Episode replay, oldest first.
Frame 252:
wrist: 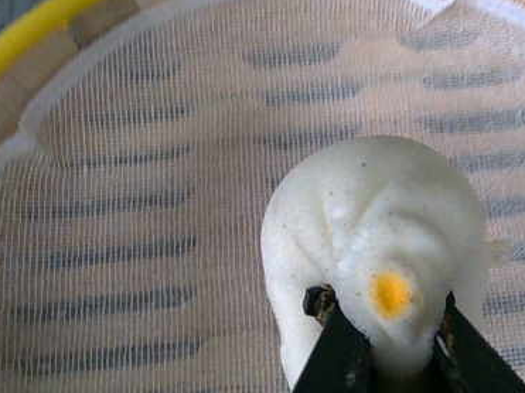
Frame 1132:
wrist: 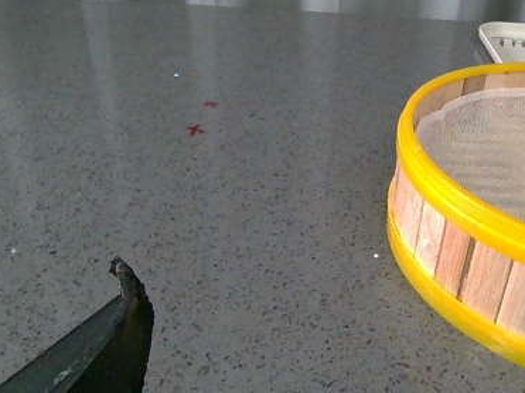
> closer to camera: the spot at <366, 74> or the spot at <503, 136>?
Of the spot at <366, 74> and the spot at <503, 136>, nearest the camera position is the spot at <503, 136>.
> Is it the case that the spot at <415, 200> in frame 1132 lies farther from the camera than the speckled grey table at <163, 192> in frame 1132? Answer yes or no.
No.
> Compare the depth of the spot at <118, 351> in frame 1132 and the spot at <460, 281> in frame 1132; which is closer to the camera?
Of the spot at <118, 351> in frame 1132 and the spot at <460, 281> in frame 1132, the shallower in depth is the spot at <118, 351> in frame 1132.
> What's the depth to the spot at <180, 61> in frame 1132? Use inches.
The z-distance from the camera to the spot at <180, 61> in frame 1132 is 22.0 inches.
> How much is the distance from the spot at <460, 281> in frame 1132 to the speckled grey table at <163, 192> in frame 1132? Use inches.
The direct distance between the spot at <460, 281> in frame 1132 and the speckled grey table at <163, 192> in frame 1132 works out to 7.6 inches.
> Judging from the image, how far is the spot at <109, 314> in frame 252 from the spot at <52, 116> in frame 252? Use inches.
The actual distance between the spot at <109, 314> in frame 252 and the spot at <52, 116> in frame 252 is close to 2.1 inches.
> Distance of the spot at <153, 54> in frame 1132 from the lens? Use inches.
The camera depth at the spot at <153, 54> in frame 1132 is 22.8 inches.
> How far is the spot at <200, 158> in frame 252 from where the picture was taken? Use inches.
The range from the camera to the spot at <200, 158> in frame 252 is 6.5 inches.
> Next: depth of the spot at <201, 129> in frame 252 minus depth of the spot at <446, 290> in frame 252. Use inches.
The spot at <201, 129> in frame 252 is farther from the camera than the spot at <446, 290> in frame 252 by 3.3 inches.
